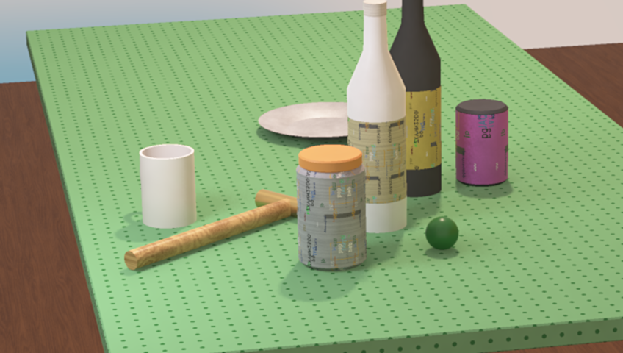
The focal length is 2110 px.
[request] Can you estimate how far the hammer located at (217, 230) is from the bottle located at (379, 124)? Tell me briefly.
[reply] About 0.25 m.
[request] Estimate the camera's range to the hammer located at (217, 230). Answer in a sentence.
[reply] It's 2.73 m away.
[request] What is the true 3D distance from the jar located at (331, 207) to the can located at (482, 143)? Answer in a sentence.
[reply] I get 0.41 m.
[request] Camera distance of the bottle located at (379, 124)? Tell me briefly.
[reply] Estimated at 2.73 m.
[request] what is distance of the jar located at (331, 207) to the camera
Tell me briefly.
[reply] Roughly 2.60 m from the viewpoint.
